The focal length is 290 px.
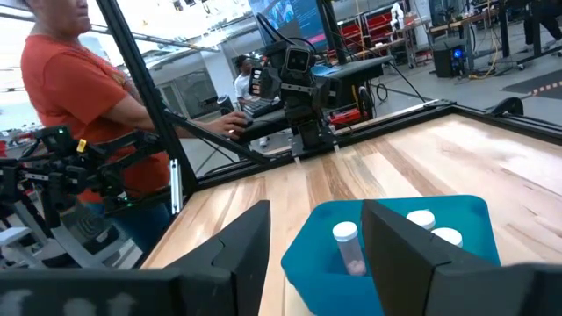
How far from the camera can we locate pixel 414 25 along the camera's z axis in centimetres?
430.5

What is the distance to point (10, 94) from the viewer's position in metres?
3.166

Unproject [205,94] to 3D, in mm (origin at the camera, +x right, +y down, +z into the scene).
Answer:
(-1281, -1079, 4726)

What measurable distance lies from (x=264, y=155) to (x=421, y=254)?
28.61 inches

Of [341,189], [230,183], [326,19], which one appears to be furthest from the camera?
[326,19]

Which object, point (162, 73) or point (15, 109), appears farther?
point (162, 73)

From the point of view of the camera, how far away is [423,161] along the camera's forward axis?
0.520 m

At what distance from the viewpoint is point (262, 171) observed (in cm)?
75.1

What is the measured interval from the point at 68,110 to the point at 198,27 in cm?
455.5

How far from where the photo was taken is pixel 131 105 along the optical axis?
80.4cm

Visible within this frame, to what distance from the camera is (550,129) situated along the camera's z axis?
46.3 centimetres

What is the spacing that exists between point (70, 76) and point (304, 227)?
0.763 m

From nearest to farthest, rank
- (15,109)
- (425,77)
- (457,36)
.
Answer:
(15,109), (457,36), (425,77)

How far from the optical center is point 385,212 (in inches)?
3.43

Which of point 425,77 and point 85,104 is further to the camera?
point 425,77

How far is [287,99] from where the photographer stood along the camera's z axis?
70.0 centimetres

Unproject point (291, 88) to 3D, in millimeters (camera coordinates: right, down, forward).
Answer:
(20, -147, 591)

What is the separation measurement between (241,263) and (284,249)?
35.2 centimetres

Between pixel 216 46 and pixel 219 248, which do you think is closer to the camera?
pixel 219 248

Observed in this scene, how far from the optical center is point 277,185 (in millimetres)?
630

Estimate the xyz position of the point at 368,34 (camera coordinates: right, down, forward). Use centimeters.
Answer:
(130.2, -188.5, 428.5)

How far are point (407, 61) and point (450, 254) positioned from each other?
5.272 meters

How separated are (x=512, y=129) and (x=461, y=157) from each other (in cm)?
13.9
